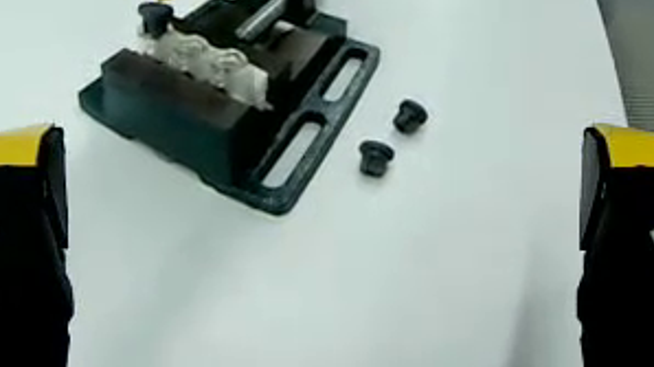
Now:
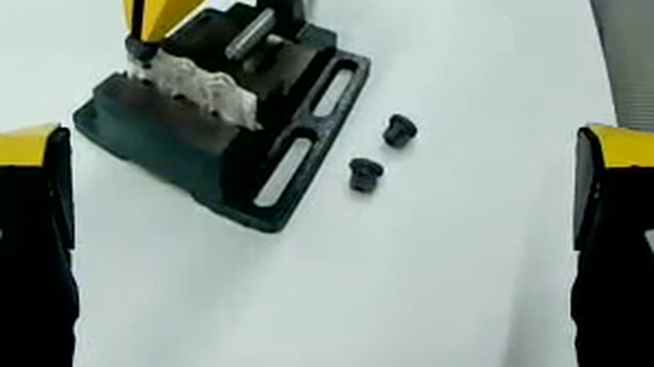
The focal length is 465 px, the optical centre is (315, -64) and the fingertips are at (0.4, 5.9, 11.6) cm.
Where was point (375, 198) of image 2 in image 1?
[385, 184]
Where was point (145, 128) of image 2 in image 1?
[153, 104]
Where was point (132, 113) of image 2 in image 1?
[140, 88]
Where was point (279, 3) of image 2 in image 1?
out of view
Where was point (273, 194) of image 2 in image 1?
[281, 176]
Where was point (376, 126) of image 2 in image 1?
[386, 112]
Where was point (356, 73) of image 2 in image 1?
[365, 62]
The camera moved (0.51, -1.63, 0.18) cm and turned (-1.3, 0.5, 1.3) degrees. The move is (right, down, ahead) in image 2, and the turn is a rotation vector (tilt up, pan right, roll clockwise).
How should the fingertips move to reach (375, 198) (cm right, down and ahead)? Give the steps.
In image 1: (385, 184)
Lens distortion: too large to triangulate
Depth by eye ~ 21.6 cm
Right of the camera ~ 3.2 cm
Down from the camera ~ 13.9 cm
From the fingertips = (right, down, depth) - fingertips = (3.2, 13.9, 21.6) - (0.4, 5.9, 11.6) = (2.8, 8.0, 10.0) cm
Between the fingers? no
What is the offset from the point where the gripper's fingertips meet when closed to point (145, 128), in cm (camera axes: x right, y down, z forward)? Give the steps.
In image 1: (153, 104)
Lens distortion: too large to triangulate
Depth by eye ~ 19.8 cm
Right of the camera ~ -8.1 cm
Down from the camera ~ 9.2 cm
From the fingertips = (right, down, depth) - fingertips = (-8.1, 9.2, 19.8) - (0.4, 5.9, 11.6) = (-8.5, 3.3, 8.2) cm
Between the fingers? no
